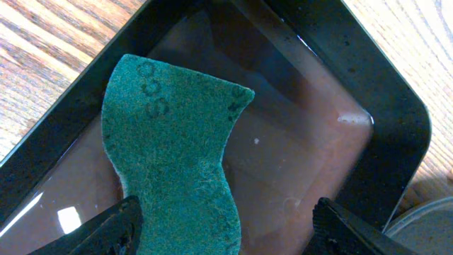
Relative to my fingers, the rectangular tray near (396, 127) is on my right.
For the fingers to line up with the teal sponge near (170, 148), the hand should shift 2.7 centimeters to the left.
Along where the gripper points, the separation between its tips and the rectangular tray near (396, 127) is 8.3 centimeters.
